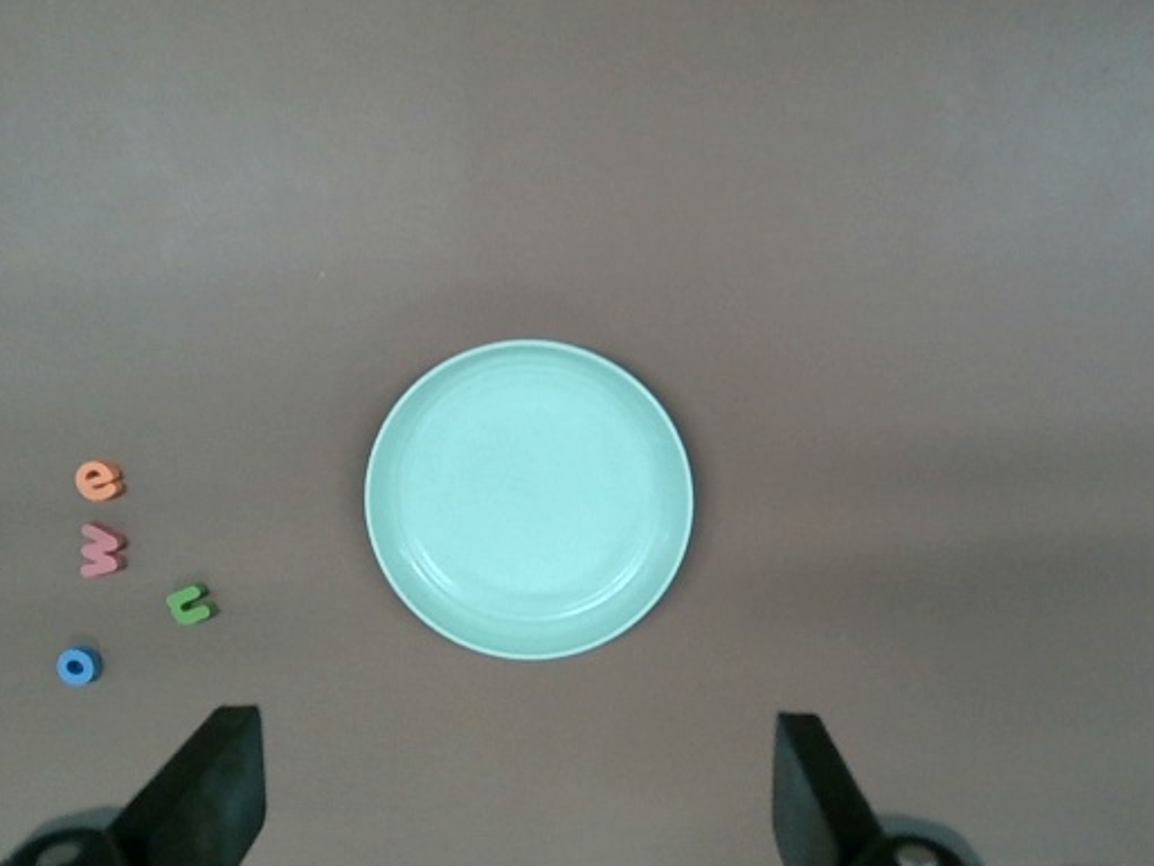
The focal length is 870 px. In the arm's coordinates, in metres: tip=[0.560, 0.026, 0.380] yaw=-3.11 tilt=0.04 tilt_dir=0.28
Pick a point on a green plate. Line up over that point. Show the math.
Green plate: pixel (529, 498)
Where the gripper would land: (585, 434)
Gap right in the picture ≈ -0.035 m
Gap up in the picture ≈ -0.040 m
Picture right, in the arm's axes = (cos(yaw), sin(yaw)) = (cos(-3.11), sin(-3.11)) = (-1.000, -0.032)
Picture up, in the arm's axes = (-sin(yaw), cos(yaw)) = (0.032, -1.000)
Move = gap right × picture right + gap up × picture up = -0.035 × (-1.000, -0.032) + (-0.040) × (0.032, -1.000) = (0.034, 0.041) m
New position = tip + move = (0.560, 0.026) + (0.034, 0.041) = (0.594, 0.067) m
Length of the move = √(0.034² + 0.041²) = 0.053 m
Lined up before the move (within 0.02 m)? 0.053 ≥ 0.02, so no
